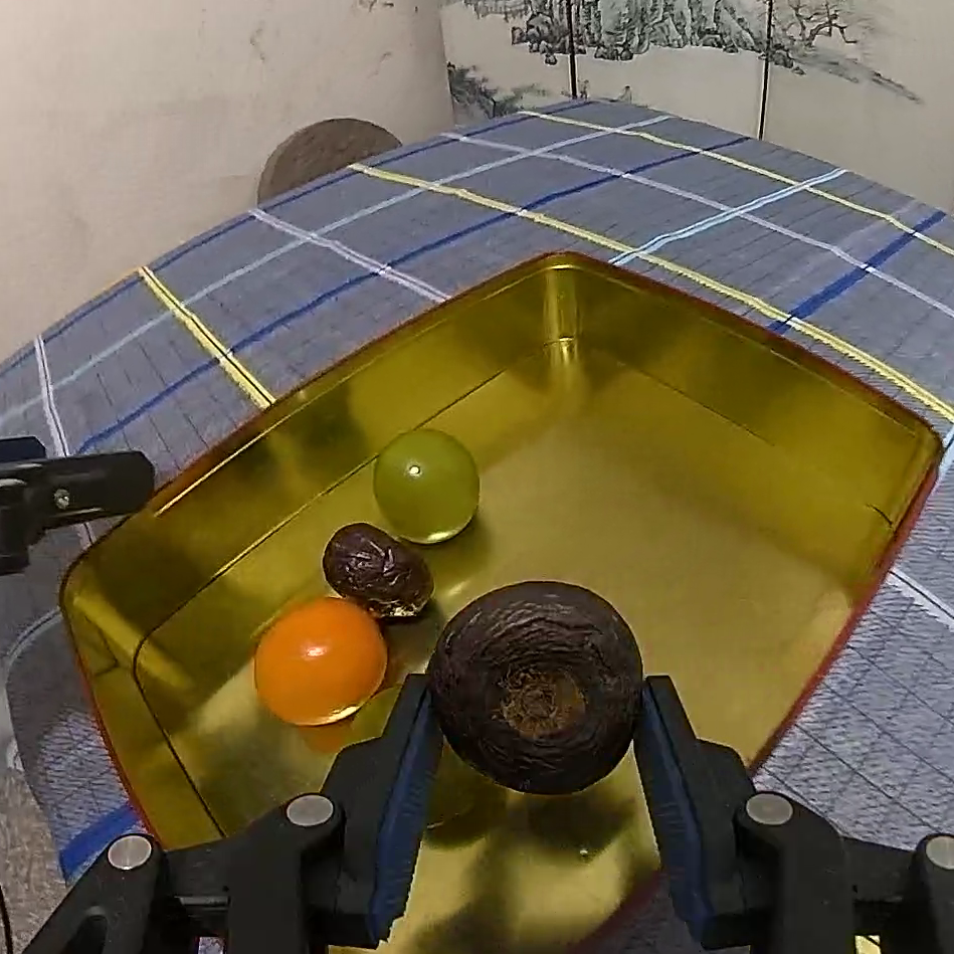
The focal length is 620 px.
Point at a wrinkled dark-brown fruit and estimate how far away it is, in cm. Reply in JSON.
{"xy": [531, 671], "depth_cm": 10.7}
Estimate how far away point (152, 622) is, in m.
0.189
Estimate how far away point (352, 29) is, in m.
1.189
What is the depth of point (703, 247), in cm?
33.8
